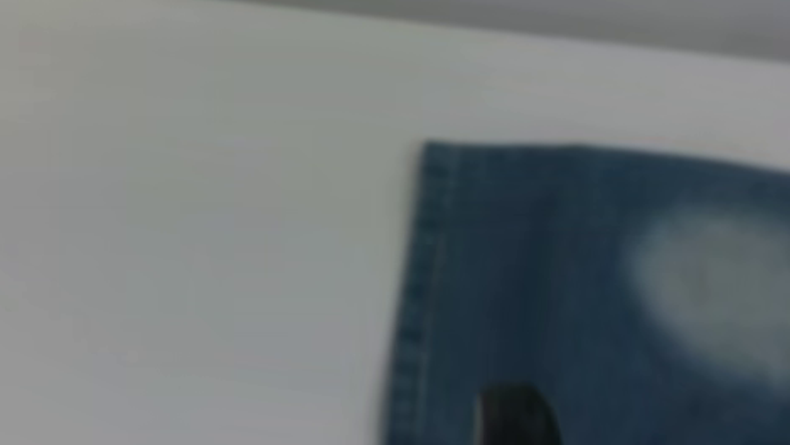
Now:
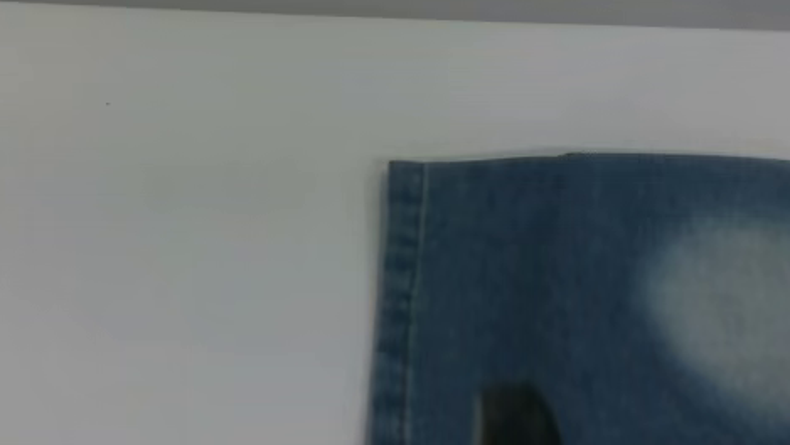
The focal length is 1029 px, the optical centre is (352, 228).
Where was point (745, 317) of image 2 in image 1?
[714, 292]
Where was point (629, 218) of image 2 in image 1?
[622, 203]
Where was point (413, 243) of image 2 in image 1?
[441, 208]
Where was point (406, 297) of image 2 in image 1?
[432, 251]
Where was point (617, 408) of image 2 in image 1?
[600, 355]
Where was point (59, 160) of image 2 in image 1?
[150, 119]
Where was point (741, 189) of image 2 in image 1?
[721, 187]
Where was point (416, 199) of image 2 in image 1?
[447, 173]
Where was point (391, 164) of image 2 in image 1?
[427, 144]
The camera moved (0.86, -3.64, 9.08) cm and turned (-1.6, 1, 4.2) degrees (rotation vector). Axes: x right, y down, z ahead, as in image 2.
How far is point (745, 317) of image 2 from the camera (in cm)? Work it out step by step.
In image 1: (714, 292)
Lens distortion: small
Corrected for the turn = (714, 292) rotated by (1.6, -1, -4.2) degrees = (696, 237)
Disparity in y = 237 - 317 = -80 px
Pixels from centre = 237 - 228 = 9 px
Depth = (focal length × move down - pixels from centre × move ahead) / disparity = (1029 × (-3.64) - 9 × 9.08) / (-80) = (-3745.56 - 81.72) / (-80) = -3827.28 / (-80) = 47.8 cm
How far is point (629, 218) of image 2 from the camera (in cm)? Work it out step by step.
In image 1: (622, 203)
Lens distortion: small
Corrected for the turn = (622, 203) rotated by (1.6, -1, -4.2) degrees = (600, 155)
Disparity in y = 155 - 218 = -63 px
Pixels from centre = 155 - 228 = -73 px
Depth = (focal length × move down - pixels from centre × move ahead) / disparity = (1029 × (-3.64) - (-73) × 9.08) / (-63) = (-3745.56 - (-662.84)) / (-63) = -3082.72 / (-63) = 48.9 cm
